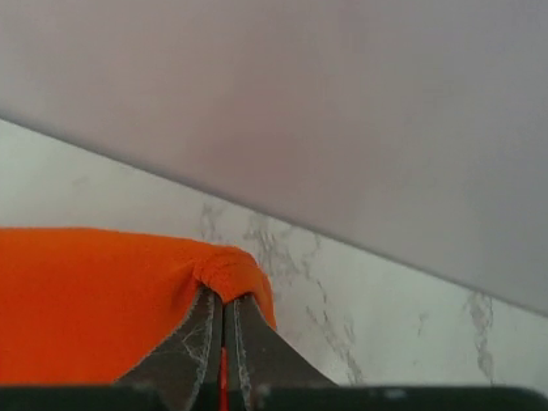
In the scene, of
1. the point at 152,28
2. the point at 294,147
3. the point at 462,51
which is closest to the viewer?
the point at 462,51

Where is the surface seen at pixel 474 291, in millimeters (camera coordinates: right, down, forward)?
(146, 63, 385)

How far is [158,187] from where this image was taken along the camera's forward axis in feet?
1.257

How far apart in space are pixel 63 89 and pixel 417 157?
9.05 inches

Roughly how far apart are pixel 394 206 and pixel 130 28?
7.36 inches

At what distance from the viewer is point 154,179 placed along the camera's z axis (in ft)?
1.264

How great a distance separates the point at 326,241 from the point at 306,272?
0.030 metres

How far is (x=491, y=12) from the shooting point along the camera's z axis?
19.7 cm

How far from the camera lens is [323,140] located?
0.962 ft

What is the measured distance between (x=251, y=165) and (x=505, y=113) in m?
0.157

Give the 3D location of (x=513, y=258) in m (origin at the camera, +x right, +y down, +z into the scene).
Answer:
(0.150, 0.034, 0.333)

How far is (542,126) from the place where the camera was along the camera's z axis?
236 millimetres

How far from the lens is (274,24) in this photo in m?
0.233

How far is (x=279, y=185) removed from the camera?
0.349 m

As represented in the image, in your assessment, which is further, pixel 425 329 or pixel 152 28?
pixel 425 329

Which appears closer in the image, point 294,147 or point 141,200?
point 294,147

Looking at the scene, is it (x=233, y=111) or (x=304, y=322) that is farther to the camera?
(x=304, y=322)

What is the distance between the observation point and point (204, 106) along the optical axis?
30.0 cm

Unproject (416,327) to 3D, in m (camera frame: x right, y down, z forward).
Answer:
(0.100, 0.086, 0.366)

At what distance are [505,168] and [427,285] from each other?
0.139 m

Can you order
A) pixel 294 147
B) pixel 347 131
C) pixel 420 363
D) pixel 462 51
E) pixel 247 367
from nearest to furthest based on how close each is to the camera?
1. pixel 247 367
2. pixel 462 51
3. pixel 347 131
4. pixel 294 147
5. pixel 420 363

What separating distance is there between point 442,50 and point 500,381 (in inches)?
9.71

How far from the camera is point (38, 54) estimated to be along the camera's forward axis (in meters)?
0.308
